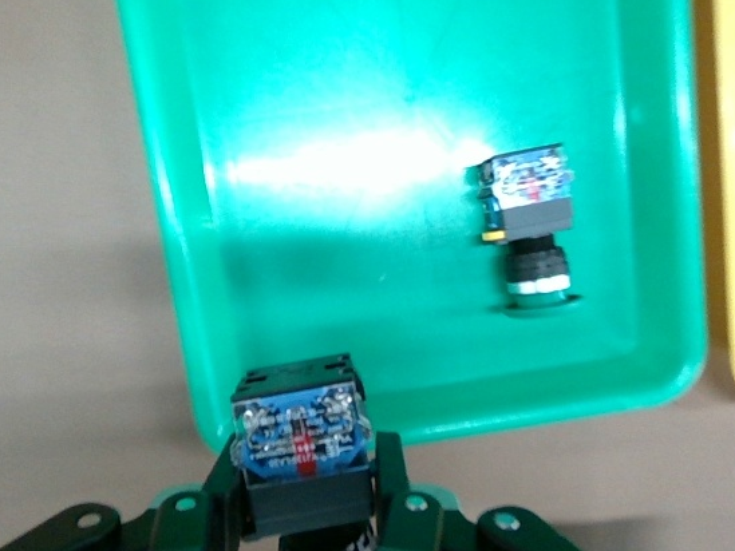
Q1. Depth-wise, the green button at (x=303, y=454) or the point at (x=649, y=170): which comes first? Answer in a sentence.
A1. It's the green button at (x=303, y=454).

Q2. What's the distance from my viewpoint to the point at (x=544, y=508)? No need to be exact. Tell me briefly.
A2. Depth: 29 cm.

Q3. How far does the camera sit from the point at (x=663, y=431)? No need to be exact. Tell me briefly.
A3. Approximately 29 cm.

